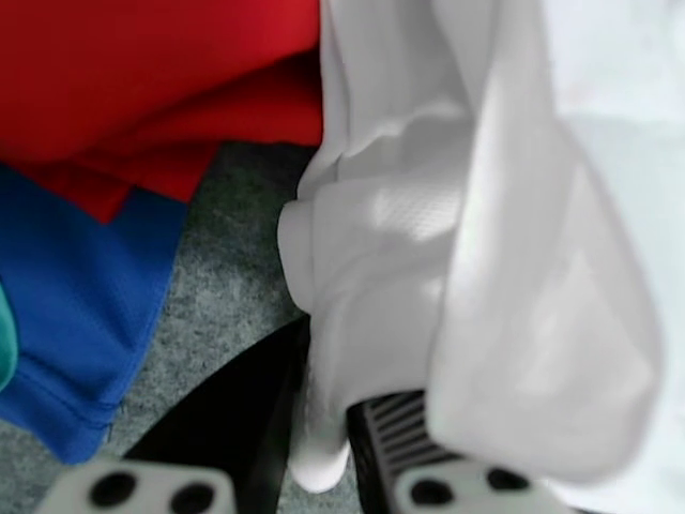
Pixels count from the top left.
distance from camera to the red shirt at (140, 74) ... 8.1 cm
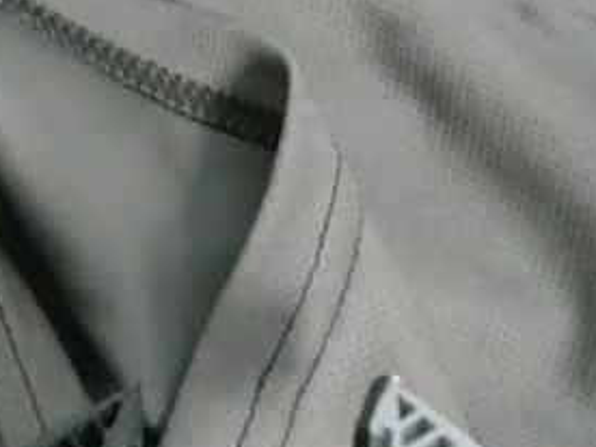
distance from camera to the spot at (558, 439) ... 17.4 cm
